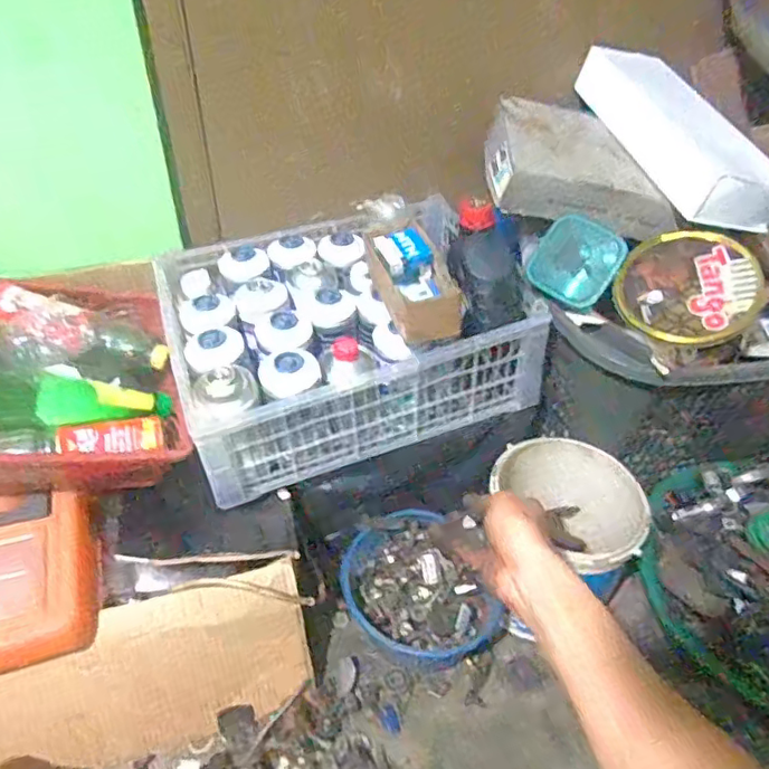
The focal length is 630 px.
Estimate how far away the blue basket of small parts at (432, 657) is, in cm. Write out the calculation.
Opposite edges: (366, 527), (457, 663)
Physical span ~ 21.0 cm
Apparent span = sqrt((457 - 366)**2 + (663 - 527)**2) = 164 px
Distance = focal length * physical span / apparent span = 630 * 21.0 / 164 = 80.7 cm
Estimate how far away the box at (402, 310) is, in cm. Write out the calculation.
Opposite edges: (365, 234), (426, 346)
Physical span ~ 14.4 cm
Apparent span = sqrt((426 - 365)**2 + (346 - 234)**2) = 128 px
Distance = focal length * physical span / apparent span = 630 * 14.4 / 128 = 70.9 cm
